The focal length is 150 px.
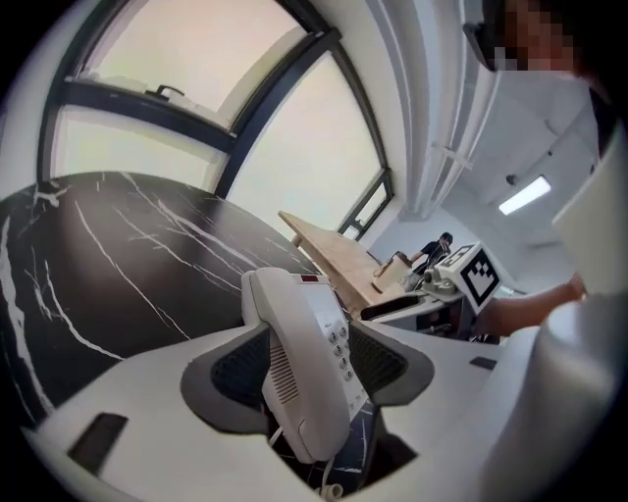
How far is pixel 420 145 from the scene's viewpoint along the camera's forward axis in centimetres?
116.4

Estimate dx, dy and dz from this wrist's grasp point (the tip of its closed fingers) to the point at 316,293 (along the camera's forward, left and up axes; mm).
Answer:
(114, 2, -13)

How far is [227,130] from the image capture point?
528 mm

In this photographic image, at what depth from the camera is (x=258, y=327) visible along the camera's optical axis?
0.080 m

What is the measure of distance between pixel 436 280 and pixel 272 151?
1010mm

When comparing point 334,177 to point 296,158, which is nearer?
point 296,158

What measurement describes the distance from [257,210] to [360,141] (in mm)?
1155

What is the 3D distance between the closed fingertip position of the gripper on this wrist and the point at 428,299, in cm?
15.9

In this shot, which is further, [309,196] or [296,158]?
[309,196]

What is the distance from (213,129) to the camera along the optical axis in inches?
18.93

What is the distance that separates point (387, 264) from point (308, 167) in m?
0.927

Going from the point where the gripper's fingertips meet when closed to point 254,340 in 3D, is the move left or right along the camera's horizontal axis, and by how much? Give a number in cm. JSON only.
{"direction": "left", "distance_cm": 3.9}

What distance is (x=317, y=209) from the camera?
1.490 metres

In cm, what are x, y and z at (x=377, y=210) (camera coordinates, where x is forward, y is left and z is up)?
(255.9, -120.1, 75.8)

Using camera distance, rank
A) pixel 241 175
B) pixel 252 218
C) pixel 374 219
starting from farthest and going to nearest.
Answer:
1. pixel 374 219
2. pixel 241 175
3. pixel 252 218

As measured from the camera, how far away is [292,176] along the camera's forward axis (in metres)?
1.039

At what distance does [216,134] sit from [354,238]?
8.575ft

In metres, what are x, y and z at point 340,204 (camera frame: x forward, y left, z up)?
(1.710, -0.343, 0.562)

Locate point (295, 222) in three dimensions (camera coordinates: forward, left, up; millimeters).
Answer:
(680, 77, 136)

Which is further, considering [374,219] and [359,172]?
[374,219]

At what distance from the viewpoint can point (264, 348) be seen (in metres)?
0.078

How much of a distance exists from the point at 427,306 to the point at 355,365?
0.133m

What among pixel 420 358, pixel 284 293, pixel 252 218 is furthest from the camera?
pixel 252 218

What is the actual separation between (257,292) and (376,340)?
11.2 centimetres

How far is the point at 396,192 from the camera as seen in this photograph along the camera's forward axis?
2.319 m

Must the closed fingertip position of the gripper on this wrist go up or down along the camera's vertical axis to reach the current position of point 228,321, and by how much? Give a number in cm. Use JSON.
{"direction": "down", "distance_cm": 3.6}

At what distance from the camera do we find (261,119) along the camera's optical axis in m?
0.547
